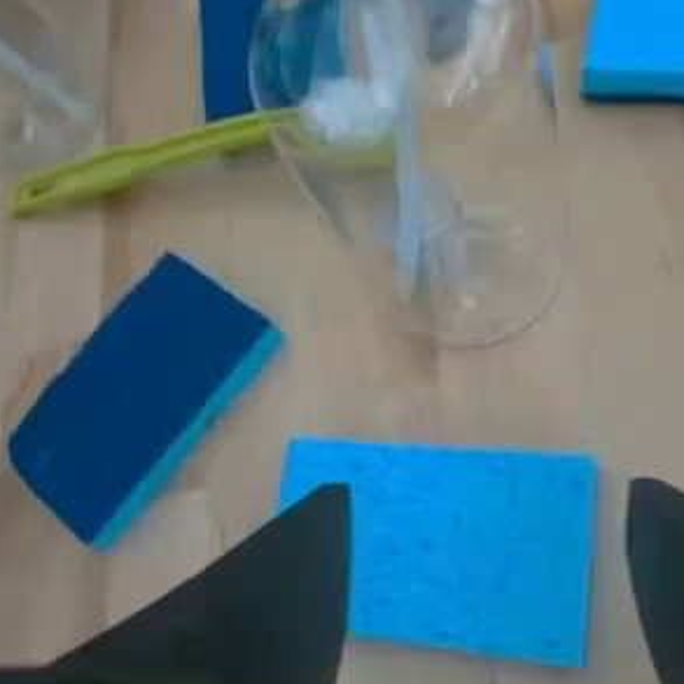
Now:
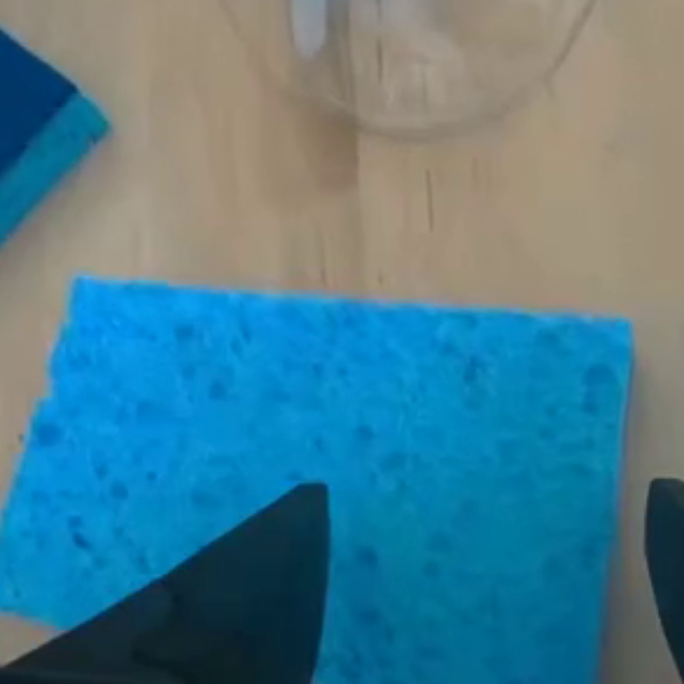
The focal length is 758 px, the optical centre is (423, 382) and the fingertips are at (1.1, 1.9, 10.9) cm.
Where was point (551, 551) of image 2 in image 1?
[558, 574]
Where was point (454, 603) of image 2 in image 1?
[510, 602]
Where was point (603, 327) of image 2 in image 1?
[580, 459]
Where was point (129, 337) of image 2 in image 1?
[324, 470]
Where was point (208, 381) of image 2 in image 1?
[371, 494]
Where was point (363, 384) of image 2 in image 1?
[454, 492]
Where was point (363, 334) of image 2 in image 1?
[452, 465]
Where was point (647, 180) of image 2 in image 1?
[600, 374]
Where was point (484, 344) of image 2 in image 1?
[517, 469]
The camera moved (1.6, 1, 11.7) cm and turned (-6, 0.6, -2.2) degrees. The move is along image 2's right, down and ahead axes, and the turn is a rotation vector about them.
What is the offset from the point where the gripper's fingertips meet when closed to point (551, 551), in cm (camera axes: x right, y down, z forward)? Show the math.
Same point in image 1: (558, 574)
Lens distortion: small
With the camera's turn undone = (558, 574) rotated by (6, -0.6, 2.2) degrees = (541, 496)
Shift in y = 496 - 551 = -55 px
Pixels from centre = 496 - 382 = 114 px
Depth = (focal length × move down - pixels from centre × move ahead) / shift = (758 × 1 - 114 × 11.7) / (-55) = (758 - 1333.8) / (-55) = -575.8 / (-55) = 10.5 cm
Right of the camera = (x - centre x) × depth / focal length = (551 - 423) × 10.5 / 758 = 1.8 cm
Down from the camera = (y - centre y) × depth / focal length = (551 - 382) × 10.5 / 758 = 2.3 cm
Offset = (right, down, depth) - fingertips = (1.8, 2.3, 10.5) - (1.1, 1.9, 10.9) = (0.7, 0.4, -0.4) cm
Is that point where the fingertips would close? yes
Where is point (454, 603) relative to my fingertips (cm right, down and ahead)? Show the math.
Same point in image 1: (510, 602)
Lens distortion: small
With the camera's turn undone = (510, 602) rotated by (6, -0.6, 2.2) degrees = (493, 521)
Shift in y = 521 - 603 = -82 px
Pixels from centre = 521 - 382 = 139 px
Depth = (focal length × move down - pixels from centre × move ahead) / shift = (758 × 1 - 139 × 11.7) / (-82) = (758 - 1626.3) / (-82) = -868.3 / (-82) = 10.6 cm
Right of the camera = (x - centre x) × depth / focal length = (454 - 423) × 10.6 / 758 = 0.4 cm
Down from the camera = (y - centre y) × depth / focal length = (603 - 382) × 10.6 / 758 = 3.1 cm
Offset = (right, down, depth) - fingertips = (0.4, 3.1, 10.6) - (1.1, 1.9, 10.9) = (-0.7, 1.2, -0.3) cm
Is that point where the fingertips would close? maybe
